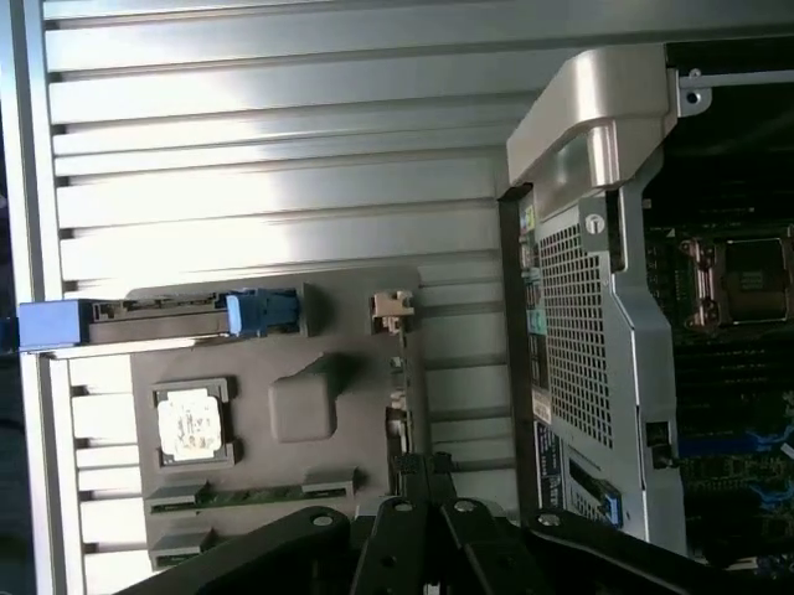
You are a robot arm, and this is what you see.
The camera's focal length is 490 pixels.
I'm wondering whether the square silver processor chip is less wide than 4 inches.
A) No
B) Yes
B) Yes
